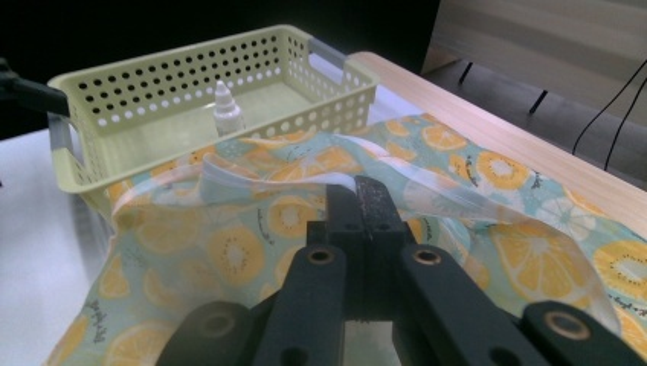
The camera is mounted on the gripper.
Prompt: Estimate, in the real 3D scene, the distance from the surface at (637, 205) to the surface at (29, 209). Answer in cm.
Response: 62.0 cm

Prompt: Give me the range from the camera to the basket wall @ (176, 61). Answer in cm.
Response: 41.8 cm

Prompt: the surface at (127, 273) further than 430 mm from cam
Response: no

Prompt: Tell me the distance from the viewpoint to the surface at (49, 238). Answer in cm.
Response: 30.5 cm

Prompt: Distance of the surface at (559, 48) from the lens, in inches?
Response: 48.6 in

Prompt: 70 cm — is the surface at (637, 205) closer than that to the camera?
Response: yes

